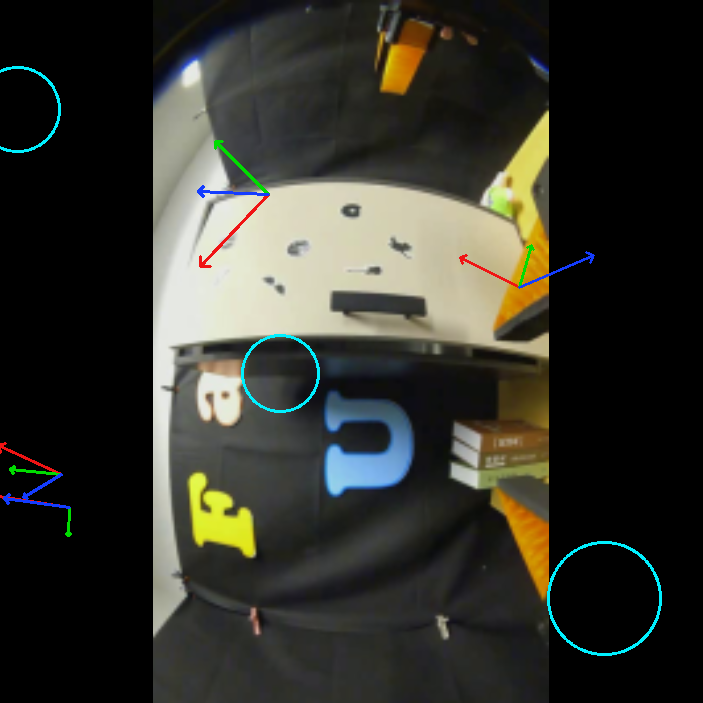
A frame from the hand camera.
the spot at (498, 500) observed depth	71 cm
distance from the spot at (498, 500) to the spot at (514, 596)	39 cm
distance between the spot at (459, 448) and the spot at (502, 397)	34 cm
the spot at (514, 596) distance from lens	47 cm
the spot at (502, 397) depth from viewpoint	77 cm
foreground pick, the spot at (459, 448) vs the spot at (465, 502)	The spot at (459, 448)
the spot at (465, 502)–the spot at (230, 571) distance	100 cm
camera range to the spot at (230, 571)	66 cm
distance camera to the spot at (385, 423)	85 cm
